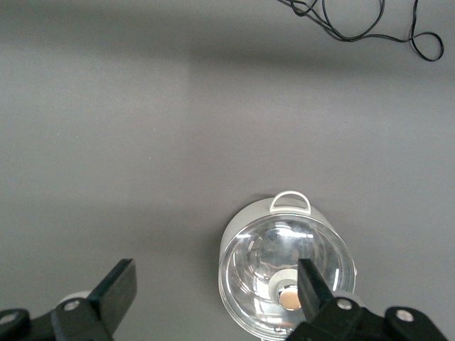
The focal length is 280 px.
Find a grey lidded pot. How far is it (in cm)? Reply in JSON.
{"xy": [284, 270], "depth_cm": 44.4}
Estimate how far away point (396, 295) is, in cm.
62.0
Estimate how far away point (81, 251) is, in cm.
62.6
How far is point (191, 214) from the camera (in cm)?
60.9
